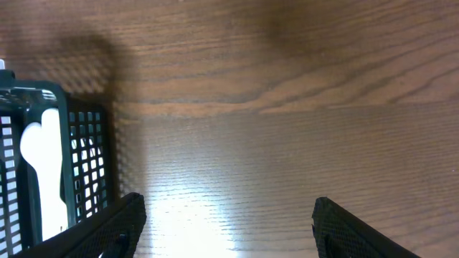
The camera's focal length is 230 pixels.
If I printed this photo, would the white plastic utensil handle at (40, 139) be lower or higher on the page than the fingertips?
higher
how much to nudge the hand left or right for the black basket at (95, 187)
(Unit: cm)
left: 13.5 cm
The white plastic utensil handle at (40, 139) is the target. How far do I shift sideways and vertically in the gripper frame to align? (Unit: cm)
left: 21.6 cm / down: 5.1 cm
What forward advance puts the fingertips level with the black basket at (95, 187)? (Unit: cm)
approximately 11.5 cm
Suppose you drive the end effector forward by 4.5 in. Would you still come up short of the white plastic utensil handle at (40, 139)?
yes
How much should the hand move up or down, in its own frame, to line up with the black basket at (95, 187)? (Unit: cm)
down: 8.1 cm
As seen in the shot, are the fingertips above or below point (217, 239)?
above
